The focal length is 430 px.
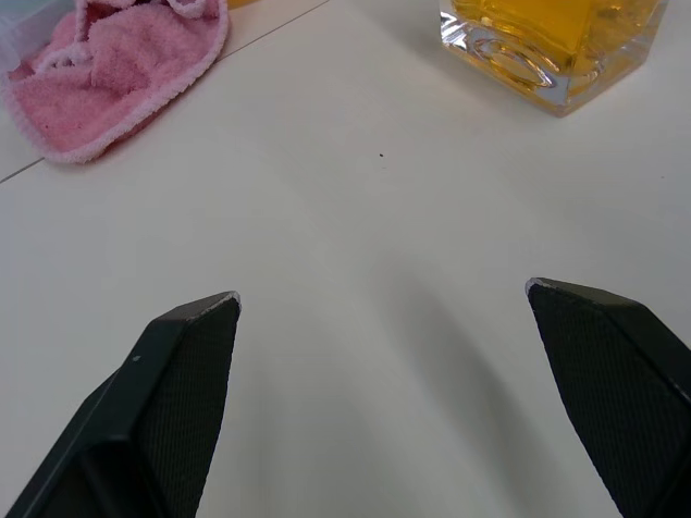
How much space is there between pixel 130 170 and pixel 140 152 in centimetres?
1.4

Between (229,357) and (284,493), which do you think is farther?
(284,493)

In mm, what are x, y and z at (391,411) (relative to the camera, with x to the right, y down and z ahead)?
(15, 49, 137)

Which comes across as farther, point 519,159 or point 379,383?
point 519,159

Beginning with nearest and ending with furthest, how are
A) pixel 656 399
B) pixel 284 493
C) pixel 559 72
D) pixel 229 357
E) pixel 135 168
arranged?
pixel 656 399, pixel 229 357, pixel 284 493, pixel 559 72, pixel 135 168

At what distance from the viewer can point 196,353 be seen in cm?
7.4

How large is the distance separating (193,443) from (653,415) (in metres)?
0.07

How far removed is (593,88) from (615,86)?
13mm

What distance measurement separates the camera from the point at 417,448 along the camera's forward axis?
0.13m

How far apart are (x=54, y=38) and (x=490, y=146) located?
1.006 ft

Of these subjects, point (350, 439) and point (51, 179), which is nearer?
point (350, 439)

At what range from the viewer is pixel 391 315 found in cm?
15.6

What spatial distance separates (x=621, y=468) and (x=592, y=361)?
17 millimetres

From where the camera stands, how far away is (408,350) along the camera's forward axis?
148mm

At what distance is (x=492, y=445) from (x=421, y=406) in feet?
0.08

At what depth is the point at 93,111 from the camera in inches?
10.80

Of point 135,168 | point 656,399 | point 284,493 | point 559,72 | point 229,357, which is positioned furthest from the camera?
point 135,168

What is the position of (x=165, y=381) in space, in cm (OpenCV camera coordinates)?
(-2.6, 1.8, 6.2)

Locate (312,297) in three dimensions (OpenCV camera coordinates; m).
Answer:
(-0.013, 0.015, 0.166)

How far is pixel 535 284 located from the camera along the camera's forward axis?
3.85 inches

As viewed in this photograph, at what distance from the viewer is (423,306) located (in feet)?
0.51

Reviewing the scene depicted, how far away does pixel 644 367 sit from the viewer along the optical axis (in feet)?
0.21

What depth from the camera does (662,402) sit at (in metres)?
0.06
